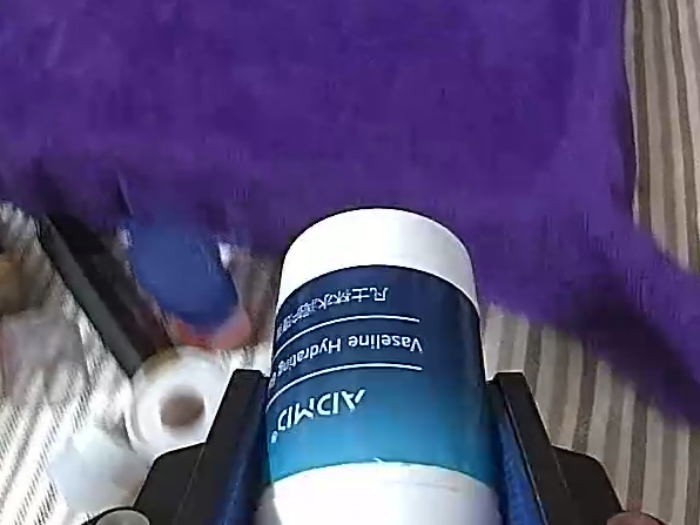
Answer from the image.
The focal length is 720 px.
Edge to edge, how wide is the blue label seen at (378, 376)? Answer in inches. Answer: 1.2 inches.
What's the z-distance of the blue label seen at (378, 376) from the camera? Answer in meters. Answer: 0.096 meters.
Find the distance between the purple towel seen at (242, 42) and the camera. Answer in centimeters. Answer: 28.1 centimeters.
